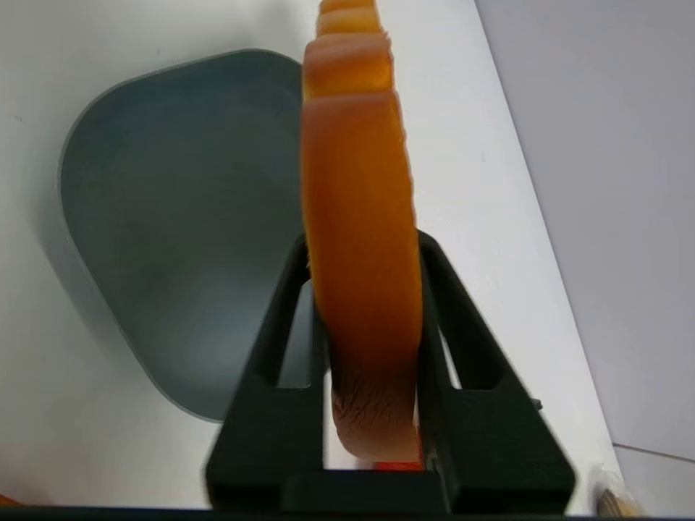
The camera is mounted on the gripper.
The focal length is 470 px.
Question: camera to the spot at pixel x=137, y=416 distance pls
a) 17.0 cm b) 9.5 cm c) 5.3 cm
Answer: a

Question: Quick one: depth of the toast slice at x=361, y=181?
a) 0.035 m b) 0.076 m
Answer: b

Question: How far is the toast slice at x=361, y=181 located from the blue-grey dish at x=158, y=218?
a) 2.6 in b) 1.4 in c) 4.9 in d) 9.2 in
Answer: c

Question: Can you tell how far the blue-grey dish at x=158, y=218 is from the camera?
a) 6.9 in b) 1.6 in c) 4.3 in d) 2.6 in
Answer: a

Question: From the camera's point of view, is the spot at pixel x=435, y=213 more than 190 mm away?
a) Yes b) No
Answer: a

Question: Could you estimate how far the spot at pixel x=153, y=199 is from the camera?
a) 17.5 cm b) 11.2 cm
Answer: a

